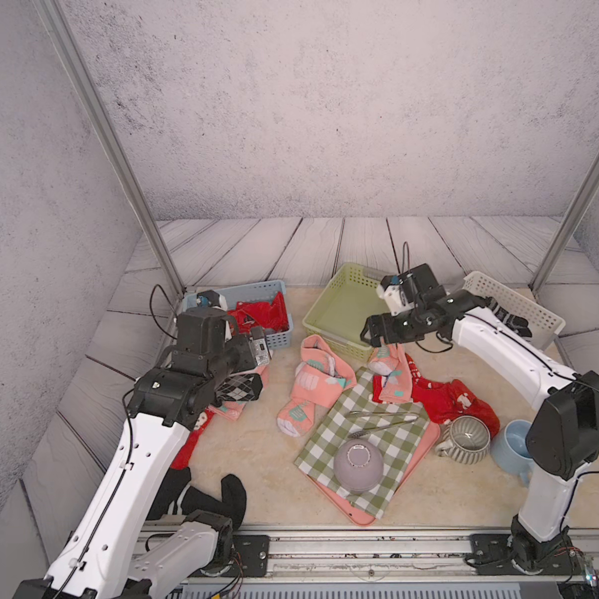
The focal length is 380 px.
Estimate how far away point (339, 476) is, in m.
0.829
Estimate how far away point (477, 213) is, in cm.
107.7
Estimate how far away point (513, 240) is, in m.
1.143
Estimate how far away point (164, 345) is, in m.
1.143
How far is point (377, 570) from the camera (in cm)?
73.4
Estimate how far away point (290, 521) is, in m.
0.797
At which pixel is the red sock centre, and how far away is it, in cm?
(441, 404), 91.6 cm
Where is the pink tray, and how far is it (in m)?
(430, 440), 0.895 m
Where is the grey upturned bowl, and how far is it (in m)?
(359, 464), 0.798 m
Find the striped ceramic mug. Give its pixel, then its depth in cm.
(466, 439), 90.0 cm
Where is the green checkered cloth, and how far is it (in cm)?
(397, 429), 91.4 cm
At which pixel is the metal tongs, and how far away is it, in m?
(399, 418), 0.932 m
